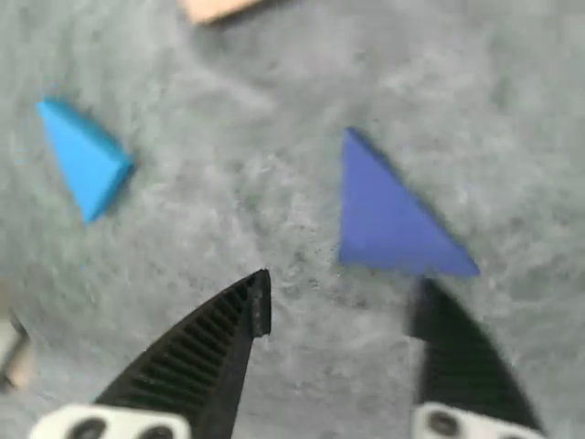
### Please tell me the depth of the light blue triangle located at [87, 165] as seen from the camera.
Roughly 14.4 cm

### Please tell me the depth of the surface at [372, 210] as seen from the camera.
Roughly 14.3 cm

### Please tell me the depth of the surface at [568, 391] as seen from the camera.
Roughly 17.2 cm

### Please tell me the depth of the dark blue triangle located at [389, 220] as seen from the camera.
Roughly 14.3 cm

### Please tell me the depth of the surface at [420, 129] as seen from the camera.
Roughly 13.1 cm

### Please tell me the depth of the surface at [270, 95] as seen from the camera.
Roughly 13.2 cm

